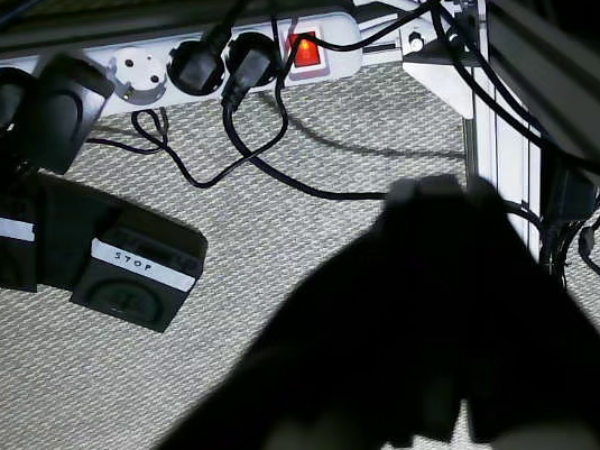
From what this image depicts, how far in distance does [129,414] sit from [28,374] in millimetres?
124

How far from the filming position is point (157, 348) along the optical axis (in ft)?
2.518

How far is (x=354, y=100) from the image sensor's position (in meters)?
0.596

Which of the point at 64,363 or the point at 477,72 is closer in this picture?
the point at 477,72

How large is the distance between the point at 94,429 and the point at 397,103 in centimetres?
57.1

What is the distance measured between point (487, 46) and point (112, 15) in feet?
1.054

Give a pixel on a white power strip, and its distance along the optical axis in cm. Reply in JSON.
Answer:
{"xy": [134, 66], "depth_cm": 54.3}

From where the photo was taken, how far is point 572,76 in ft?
0.962

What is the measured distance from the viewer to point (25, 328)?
2.492 ft

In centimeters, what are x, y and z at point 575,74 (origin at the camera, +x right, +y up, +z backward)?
(13.9, 7.7, -28.8)

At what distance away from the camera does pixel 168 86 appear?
21.52 inches

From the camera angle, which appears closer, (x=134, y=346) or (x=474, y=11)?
(x=474, y=11)

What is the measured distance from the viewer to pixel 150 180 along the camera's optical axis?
65.4 centimetres

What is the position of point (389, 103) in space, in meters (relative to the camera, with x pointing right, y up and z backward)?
(0.089, 0.119, -0.594)

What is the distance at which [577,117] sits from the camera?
0.292m

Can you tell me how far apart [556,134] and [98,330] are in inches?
23.17

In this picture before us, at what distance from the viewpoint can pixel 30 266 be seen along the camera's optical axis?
0.655 metres
